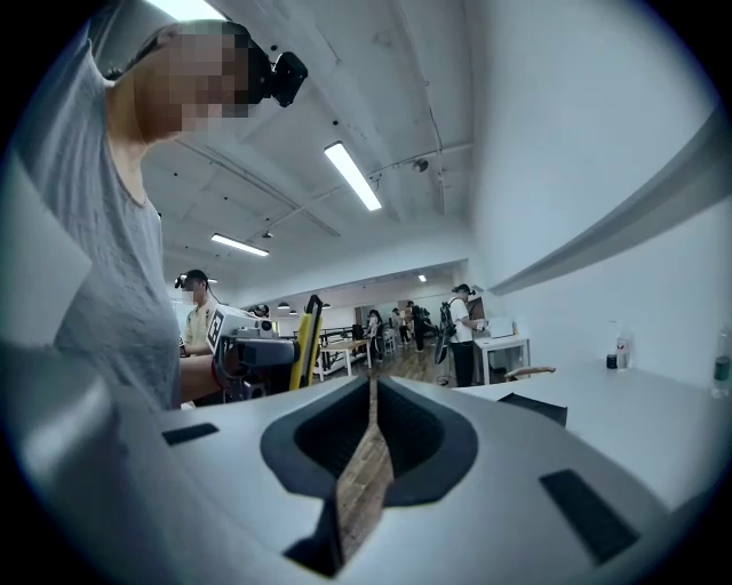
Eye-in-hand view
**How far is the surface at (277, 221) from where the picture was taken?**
about 98.8 inches

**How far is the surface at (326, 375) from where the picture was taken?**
about 144.8 inches

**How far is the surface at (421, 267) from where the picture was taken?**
about 125.5 inches

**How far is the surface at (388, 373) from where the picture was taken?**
about 139.7 inches

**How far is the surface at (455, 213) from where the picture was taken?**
about 117.3 inches

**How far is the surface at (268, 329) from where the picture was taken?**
about 9.8 inches

